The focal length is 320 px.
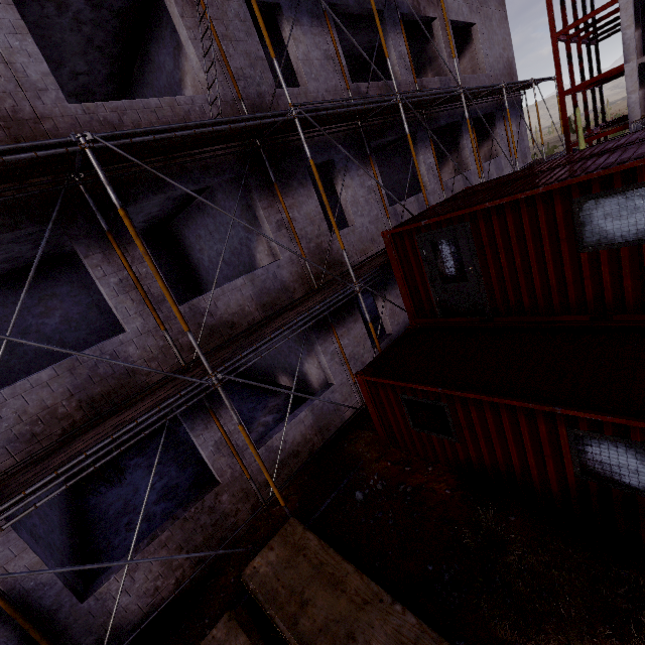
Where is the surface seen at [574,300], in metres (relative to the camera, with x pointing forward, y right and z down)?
(5.94, 4.65, -0.40)

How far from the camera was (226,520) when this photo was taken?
753 cm

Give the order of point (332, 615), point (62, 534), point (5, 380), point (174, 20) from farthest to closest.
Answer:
point (5, 380)
point (62, 534)
point (174, 20)
point (332, 615)

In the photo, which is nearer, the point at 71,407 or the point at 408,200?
the point at 71,407

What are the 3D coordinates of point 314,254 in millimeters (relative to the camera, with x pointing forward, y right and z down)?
(9266, -217, -1954)

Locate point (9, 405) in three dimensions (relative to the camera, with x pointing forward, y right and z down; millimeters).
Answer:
(5227, -5071, 1347)

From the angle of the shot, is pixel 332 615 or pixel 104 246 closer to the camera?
pixel 332 615

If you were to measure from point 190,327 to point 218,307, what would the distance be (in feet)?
2.46

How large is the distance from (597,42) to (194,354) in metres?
50.6

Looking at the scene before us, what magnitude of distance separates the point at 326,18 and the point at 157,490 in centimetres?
1488

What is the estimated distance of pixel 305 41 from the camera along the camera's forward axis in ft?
29.9

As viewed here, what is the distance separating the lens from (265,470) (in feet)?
20.4

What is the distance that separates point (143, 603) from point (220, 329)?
5.67 meters

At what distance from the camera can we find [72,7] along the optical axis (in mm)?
7121

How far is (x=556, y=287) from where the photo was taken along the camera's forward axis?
605cm

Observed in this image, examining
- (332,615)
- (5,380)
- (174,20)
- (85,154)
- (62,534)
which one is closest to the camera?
(332,615)

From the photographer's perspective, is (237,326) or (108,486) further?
(108,486)

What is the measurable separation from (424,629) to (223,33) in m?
11.7

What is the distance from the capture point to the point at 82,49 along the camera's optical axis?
837cm

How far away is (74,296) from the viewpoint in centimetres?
1211

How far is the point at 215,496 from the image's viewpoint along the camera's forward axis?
7.37 meters

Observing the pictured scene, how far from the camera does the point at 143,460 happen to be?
39.5 ft

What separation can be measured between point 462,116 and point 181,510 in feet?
60.0
